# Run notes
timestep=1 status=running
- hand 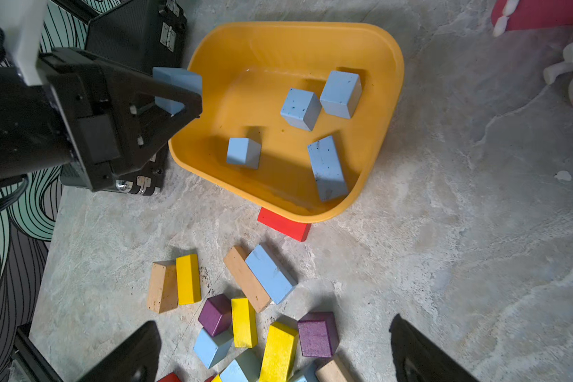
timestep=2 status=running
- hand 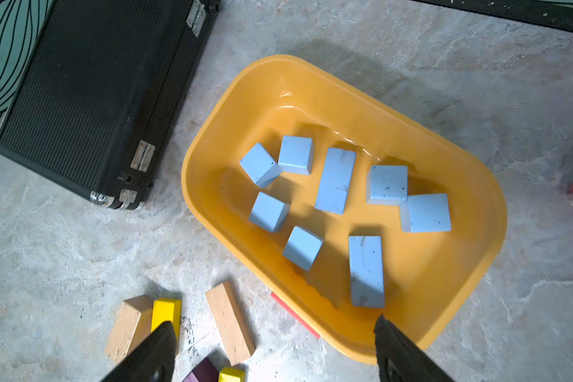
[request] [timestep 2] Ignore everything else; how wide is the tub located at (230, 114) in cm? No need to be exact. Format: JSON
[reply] {"value_cm": 16}
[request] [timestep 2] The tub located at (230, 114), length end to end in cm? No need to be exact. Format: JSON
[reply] {"value_cm": 25}
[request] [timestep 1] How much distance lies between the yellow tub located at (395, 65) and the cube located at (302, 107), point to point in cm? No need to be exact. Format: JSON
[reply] {"value_cm": 9}
